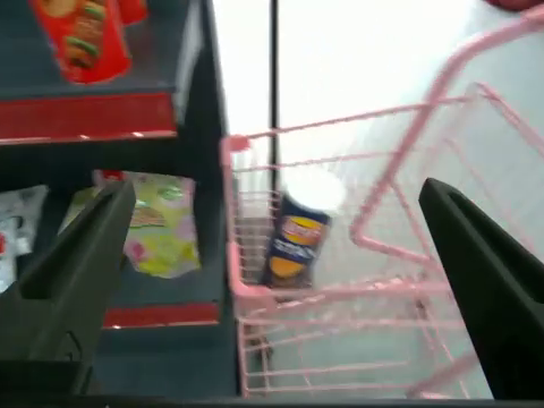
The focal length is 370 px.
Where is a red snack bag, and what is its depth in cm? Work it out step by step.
Location: (81, 22)
Edge pixels: (52, 44), (121, 29)
Size in the image = sqrt((121 - 52)**2 + (44 - 29)**2) = 71 px
Physical size ~ 6.0 cm
Distance = focal length * physical size / size in the image = 370 * 6.0 / 71 = 31.3 cm
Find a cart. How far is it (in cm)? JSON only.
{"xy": [359, 336], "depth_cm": 111.6}
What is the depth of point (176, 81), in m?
0.35
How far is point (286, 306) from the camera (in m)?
0.45
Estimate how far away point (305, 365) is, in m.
1.06
